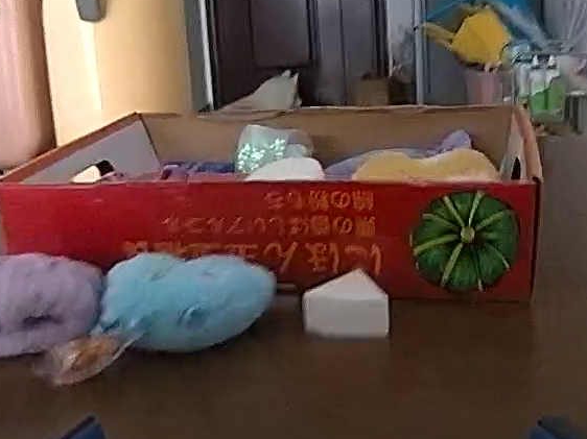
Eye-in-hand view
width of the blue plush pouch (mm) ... 48
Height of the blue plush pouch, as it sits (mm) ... 40
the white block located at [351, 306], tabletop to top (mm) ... 21
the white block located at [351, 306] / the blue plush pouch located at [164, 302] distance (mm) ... 94
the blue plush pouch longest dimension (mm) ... 85
